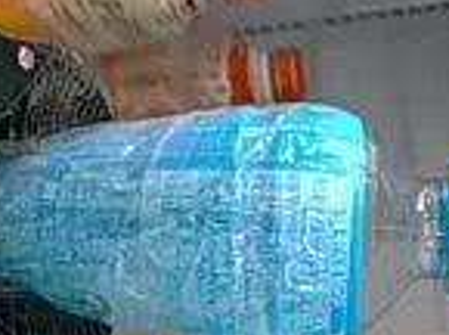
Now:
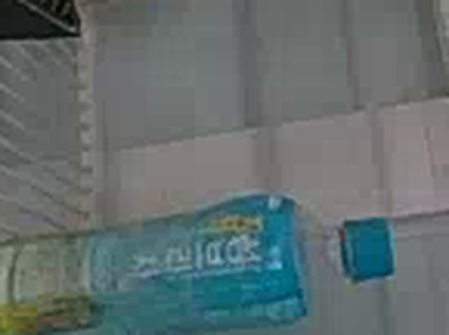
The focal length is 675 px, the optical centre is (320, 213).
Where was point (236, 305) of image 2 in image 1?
out of view
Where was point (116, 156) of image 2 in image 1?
hidden
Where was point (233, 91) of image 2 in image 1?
hidden
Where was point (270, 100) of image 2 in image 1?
hidden
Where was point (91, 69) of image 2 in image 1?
hidden
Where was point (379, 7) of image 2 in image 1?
[443, 132]
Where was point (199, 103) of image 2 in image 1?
hidden
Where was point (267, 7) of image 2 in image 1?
hidden
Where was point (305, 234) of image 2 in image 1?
out of view
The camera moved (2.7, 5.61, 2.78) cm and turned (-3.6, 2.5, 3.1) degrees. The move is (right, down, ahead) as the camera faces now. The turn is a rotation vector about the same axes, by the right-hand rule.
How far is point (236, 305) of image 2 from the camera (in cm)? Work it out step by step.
Same point in image 1: out of view, so can't triangulate
Estimated depth ≈ 31.6 cm
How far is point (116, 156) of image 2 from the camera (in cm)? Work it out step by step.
Same point in image 1: hidden, so can't triangulate
Estimated depth ≈ 51.2 cm
